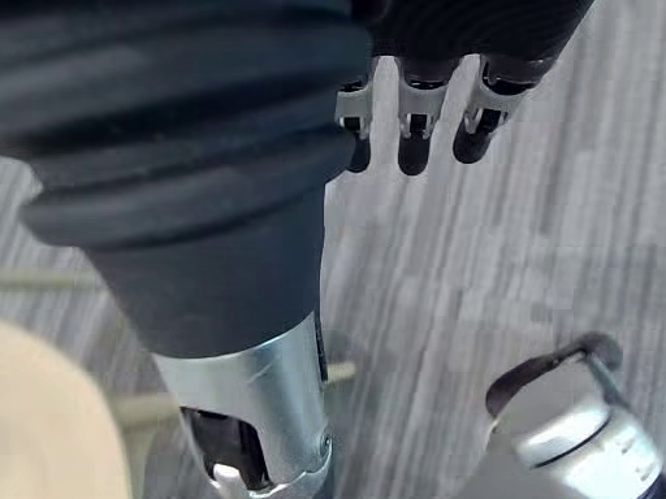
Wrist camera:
1. Of the two, point 251,356 and point 570,212, which one is farther back?
point 570,212
2. Range to point 350,44? In meters, please.
0.056
3. how far away is point 536,326 from the camera in this shot
In meters, please.
0.543
4. What's the depth of point 640,212 in this frame? In meters, please.
0.520
5. What distance separates point 379,320 from the camera? In meters, please.
0.636
6. Depth estimate for point 549,26, please. In meters, please.
0.088
7. Kindly provide the distance between point 536,326 and point 379,320. In meters, please.
0.233
8. Point 570,212 is how far from point 640,212? In meters, please.
0.087
